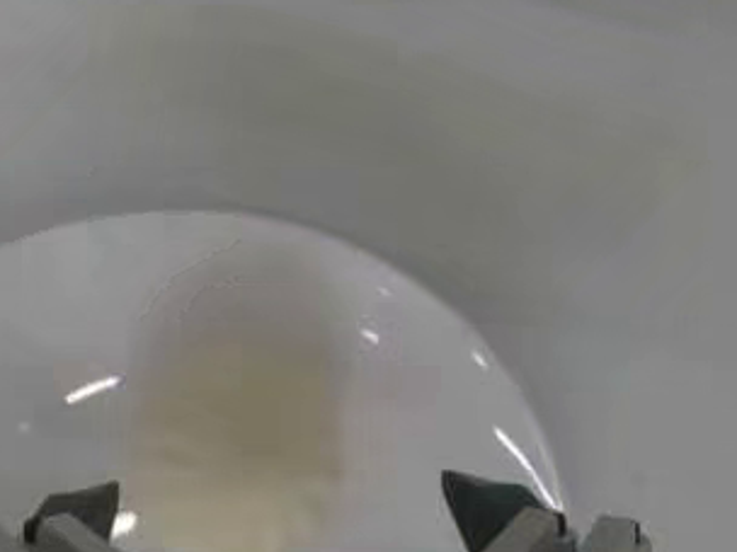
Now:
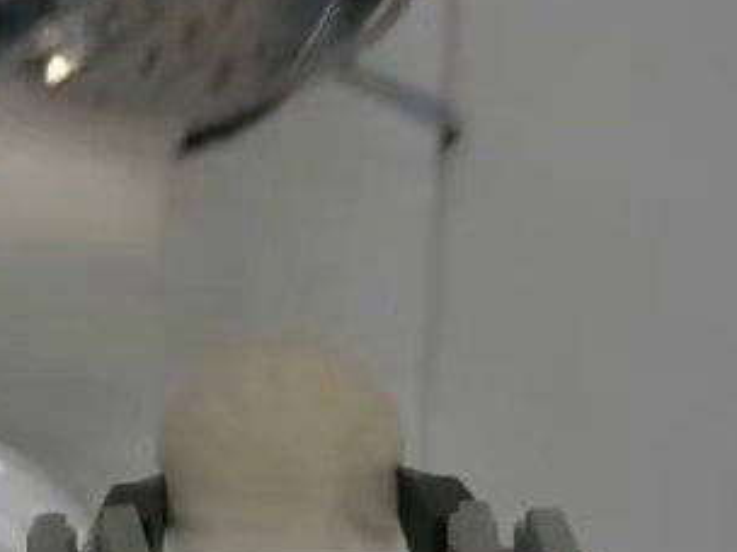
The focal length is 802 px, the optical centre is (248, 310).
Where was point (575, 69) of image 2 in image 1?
out of view
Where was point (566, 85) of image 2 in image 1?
out of view
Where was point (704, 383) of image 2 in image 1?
out of view
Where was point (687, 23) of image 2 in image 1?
out of view
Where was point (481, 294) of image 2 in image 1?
out of view
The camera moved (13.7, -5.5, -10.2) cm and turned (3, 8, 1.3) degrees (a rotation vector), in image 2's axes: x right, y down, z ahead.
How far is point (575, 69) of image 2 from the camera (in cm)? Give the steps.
Match in image 1: out of view, so can't triangulate
Depth by eye ≈ 62.8 cm
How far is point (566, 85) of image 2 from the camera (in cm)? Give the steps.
Match in image 1: out of view, so can't triangulate
Depth by eye ≈ 62.2 cm
